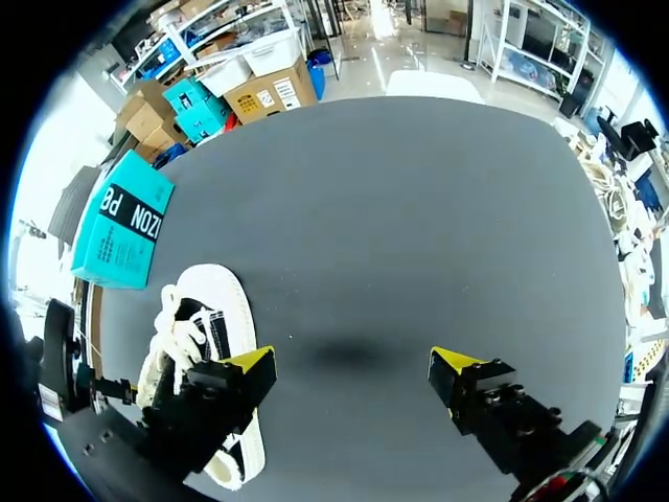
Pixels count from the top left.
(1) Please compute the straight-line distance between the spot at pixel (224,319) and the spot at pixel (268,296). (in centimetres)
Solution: 5.6 centimetres.
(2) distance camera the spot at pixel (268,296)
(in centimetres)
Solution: 22.2 centimetres.
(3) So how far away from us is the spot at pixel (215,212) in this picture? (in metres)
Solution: 0.277 metres.
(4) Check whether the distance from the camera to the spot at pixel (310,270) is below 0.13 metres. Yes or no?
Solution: No.
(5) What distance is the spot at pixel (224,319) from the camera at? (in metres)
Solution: 0.179 metres.
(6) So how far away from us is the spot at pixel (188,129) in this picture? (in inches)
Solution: 41.3 inches.
